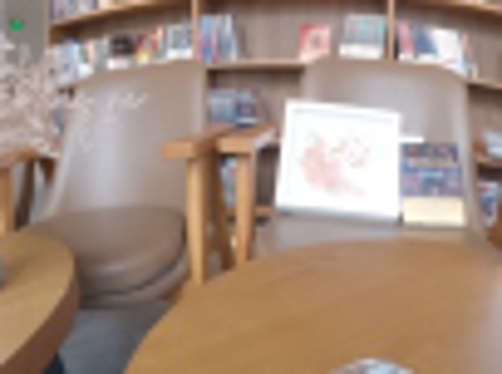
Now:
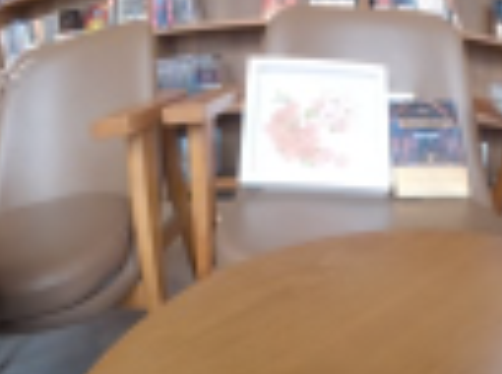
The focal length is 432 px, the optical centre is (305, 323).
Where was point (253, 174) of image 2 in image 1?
[286, 199]
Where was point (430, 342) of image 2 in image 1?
[402, 302]
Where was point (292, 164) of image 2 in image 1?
[319, 192]
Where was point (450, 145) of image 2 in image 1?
[451, 181]
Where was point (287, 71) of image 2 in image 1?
[318, 113]
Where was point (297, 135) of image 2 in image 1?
[324, 168]
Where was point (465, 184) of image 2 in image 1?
[461, 215]
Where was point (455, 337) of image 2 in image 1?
[420, 301]
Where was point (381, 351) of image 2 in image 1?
[369, 304]
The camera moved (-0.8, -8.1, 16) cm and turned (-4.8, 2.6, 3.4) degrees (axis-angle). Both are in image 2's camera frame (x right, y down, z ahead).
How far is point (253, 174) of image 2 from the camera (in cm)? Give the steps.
In image 1: (286, 199)
Lens distortion: too large to triangulate
Depth by eye ≈ 79.6 cm
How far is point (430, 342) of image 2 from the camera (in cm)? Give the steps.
In image 1: (402, 302)
Lens distortion: small
Corrected for the turn = (402, 302) rotated by (4.8, -2.6, -3.4) degrees = (380, 261)
Shift in y = 261 - 342 = -81 px
Pixels from centre = 261 - 323 = -62 px
Depth = (focal length * move down - pixels from centre * move ahead) / shift = (432 * (-8.1) - (-62) * 16) / (-81) = (-3499.2 - (-992)) / (-81) = -2507.2 / (-81) = 31.0 cm
